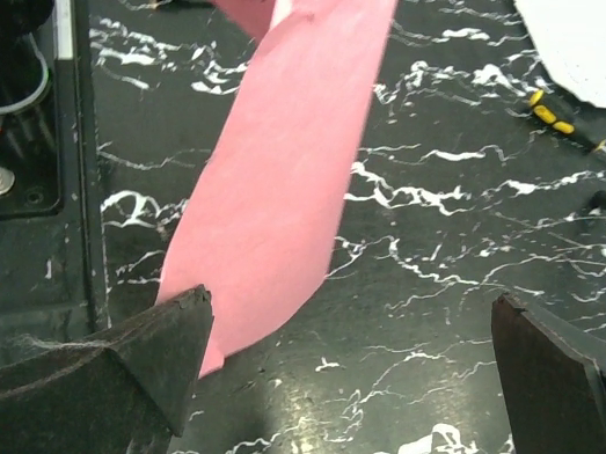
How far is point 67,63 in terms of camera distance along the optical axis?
0.40 metres

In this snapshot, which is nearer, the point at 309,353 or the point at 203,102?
the point at 309,353

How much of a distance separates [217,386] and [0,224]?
0.564 feet

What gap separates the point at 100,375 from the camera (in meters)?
0.09

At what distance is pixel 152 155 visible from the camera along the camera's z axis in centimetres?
38.3

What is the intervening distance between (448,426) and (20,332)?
11.07 inches

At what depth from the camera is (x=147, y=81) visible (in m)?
0.41

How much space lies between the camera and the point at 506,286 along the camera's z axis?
0.39m

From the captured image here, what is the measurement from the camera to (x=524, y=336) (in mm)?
112

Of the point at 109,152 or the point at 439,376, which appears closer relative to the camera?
the point at 439,376

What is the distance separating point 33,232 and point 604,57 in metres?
0.58

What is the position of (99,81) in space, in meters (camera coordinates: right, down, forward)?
(-0.149, -0.108, 0.399)

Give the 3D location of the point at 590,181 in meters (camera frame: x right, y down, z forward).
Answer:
(0.281, -0.045, 0.458)

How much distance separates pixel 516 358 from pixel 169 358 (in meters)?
0.08

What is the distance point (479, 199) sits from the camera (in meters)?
0.42

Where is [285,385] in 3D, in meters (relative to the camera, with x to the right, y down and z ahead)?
(-0.010, 0.104, 0.333)

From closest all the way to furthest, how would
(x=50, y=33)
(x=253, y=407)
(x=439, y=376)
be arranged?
(x=253, y=407)
(x=439, y=376)
(x=50, y=33)

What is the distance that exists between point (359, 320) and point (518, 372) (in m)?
0.25

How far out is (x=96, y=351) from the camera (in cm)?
9.9

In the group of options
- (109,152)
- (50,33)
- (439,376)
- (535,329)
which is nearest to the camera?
(535,329)

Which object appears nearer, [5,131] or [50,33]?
[5,131]

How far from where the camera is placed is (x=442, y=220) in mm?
407

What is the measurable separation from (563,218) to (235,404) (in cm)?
32.6
